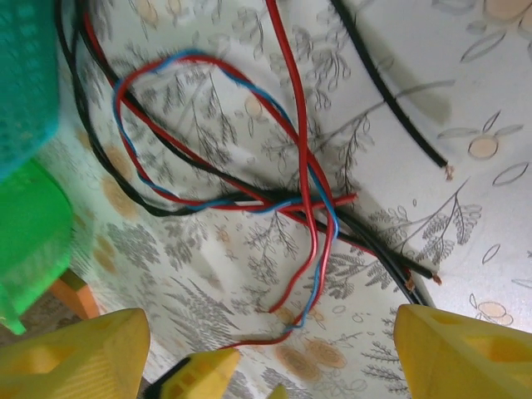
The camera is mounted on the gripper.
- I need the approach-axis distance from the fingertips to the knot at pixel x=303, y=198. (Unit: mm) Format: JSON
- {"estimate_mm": 57}
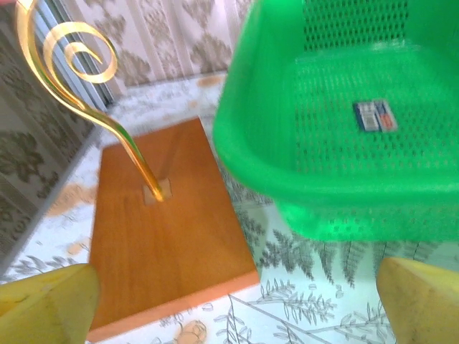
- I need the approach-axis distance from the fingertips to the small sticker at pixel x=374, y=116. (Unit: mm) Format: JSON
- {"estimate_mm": 217}
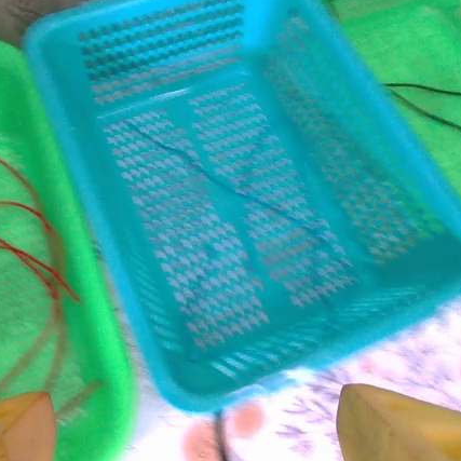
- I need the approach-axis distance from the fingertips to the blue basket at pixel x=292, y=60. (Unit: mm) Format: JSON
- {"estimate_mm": 395}
